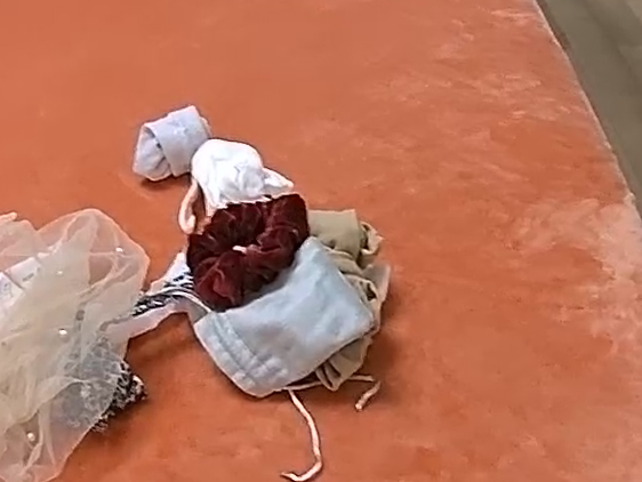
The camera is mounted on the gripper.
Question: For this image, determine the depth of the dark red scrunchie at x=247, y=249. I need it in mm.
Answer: 421 millimetres

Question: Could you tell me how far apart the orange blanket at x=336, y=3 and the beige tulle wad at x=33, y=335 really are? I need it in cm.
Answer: 54.7 centimetres

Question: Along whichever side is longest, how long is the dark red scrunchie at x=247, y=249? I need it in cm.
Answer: 8.4 centimetres

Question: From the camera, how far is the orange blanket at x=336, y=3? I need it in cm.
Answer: 77.1 centimetres

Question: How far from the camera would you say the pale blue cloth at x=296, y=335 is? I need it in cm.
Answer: 39.4 centimetres

